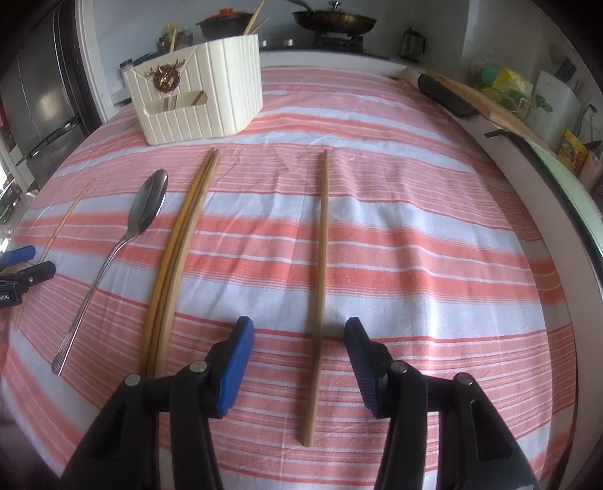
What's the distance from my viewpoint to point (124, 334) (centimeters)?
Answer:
11.3 cm
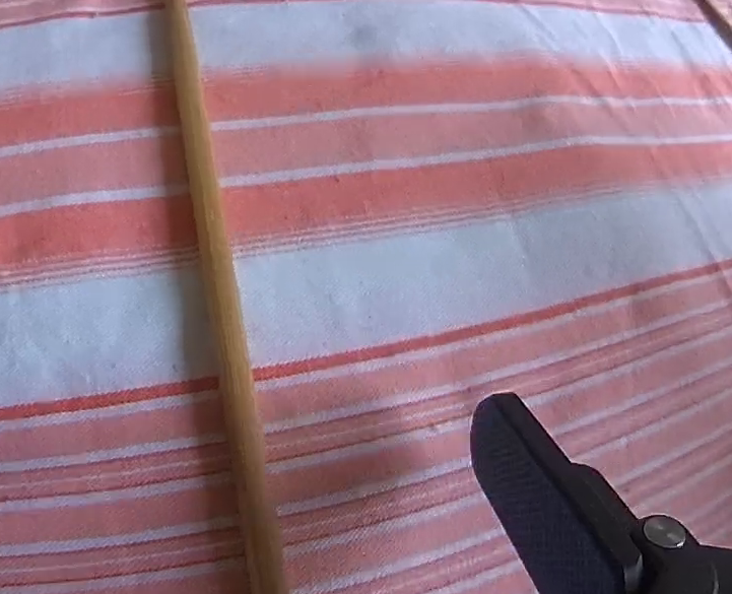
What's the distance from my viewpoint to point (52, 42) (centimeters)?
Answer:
14.0 cm
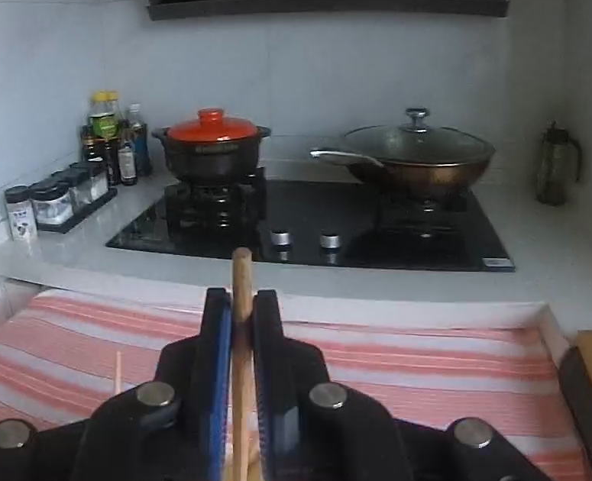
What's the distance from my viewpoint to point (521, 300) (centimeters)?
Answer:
65.8 cm
